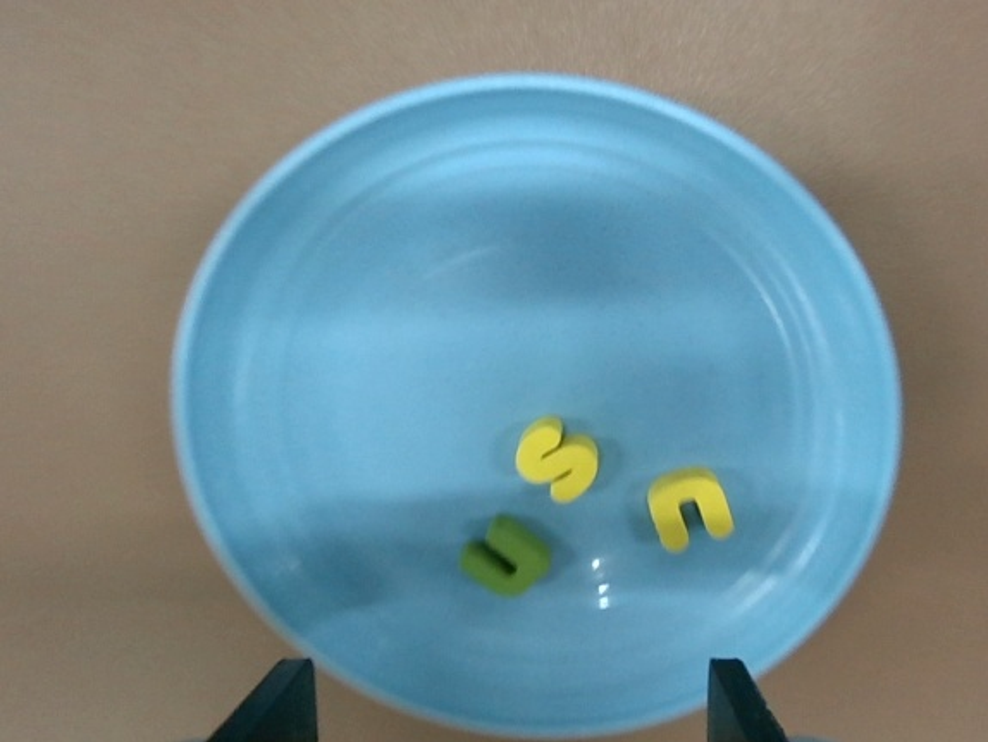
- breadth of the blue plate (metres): 0.194
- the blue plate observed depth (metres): 0.182
